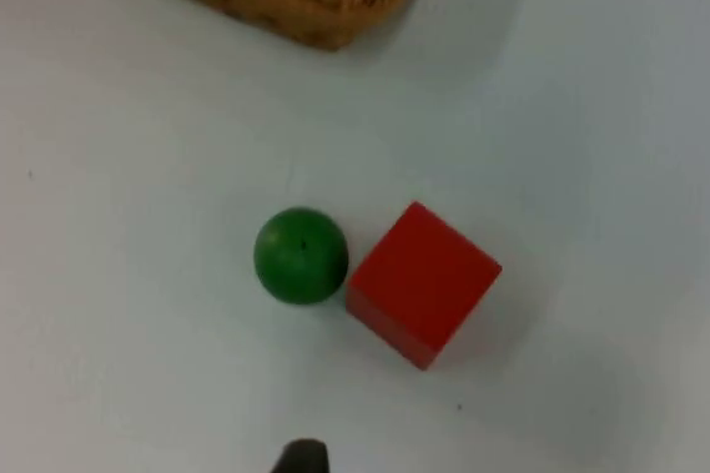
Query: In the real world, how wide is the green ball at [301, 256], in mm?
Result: about 43 mm
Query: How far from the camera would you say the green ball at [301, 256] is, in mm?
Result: about 333 mm
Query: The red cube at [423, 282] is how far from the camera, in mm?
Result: about 325 mm
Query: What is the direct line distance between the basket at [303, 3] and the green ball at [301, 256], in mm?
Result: about 111 mm
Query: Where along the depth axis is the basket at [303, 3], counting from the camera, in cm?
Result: about 33.4 cm
